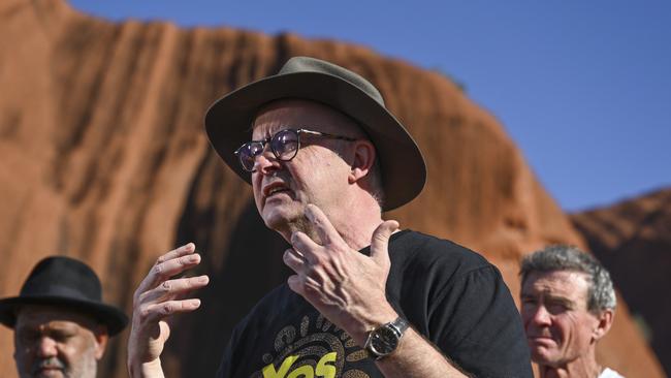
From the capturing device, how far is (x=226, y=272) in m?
22.1

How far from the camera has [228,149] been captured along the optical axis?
3.41 metres

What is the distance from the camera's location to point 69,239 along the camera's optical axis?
76.8 ft

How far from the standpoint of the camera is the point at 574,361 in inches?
164

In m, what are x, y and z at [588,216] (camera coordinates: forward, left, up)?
(44.88, -12.09, -1.30)

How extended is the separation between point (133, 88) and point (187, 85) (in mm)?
1616

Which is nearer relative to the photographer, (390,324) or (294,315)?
(390,324)

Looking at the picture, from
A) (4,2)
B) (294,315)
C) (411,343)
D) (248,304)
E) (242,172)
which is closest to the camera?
(411,343)

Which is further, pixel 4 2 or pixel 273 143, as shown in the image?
pixel 4 2

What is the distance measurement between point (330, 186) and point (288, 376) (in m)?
0.57

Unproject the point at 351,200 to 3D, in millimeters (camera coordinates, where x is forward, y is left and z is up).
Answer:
(2834, -48, -36)

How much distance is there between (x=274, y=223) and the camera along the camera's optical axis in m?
2.74

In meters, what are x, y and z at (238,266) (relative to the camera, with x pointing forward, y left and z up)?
(22.02, 2.26, -1.82)

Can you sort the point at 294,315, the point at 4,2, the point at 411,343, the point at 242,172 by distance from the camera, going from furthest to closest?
1. the point at 4,2
2. the point at 242,172
3. the point at 294,315
4. the point at 411,343

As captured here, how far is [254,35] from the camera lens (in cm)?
2731

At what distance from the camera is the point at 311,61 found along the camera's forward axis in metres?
2.96

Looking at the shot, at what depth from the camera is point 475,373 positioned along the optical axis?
2207mm

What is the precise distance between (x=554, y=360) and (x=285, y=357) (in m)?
1.88

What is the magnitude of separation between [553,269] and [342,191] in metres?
1.75

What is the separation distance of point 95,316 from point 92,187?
66.5 feet

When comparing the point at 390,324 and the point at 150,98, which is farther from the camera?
the point at 150,98

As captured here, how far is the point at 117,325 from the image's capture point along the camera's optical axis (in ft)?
17.2

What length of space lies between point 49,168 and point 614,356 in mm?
16425
